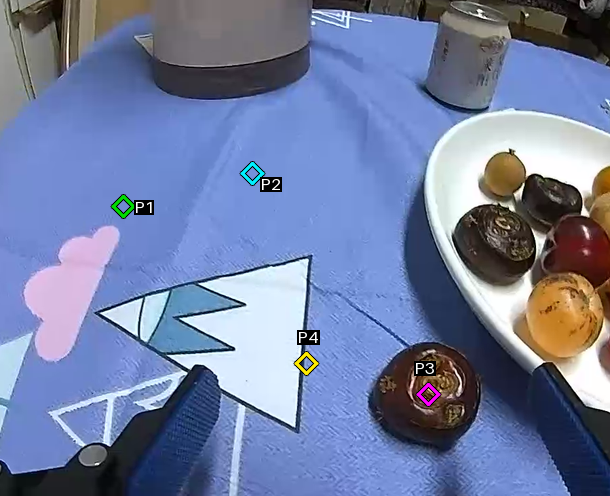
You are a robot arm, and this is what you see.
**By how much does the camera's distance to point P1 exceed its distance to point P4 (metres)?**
0.067 m

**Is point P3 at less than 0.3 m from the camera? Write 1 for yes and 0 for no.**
1

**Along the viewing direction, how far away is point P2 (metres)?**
0.265 m

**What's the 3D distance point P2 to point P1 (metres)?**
0.085 m

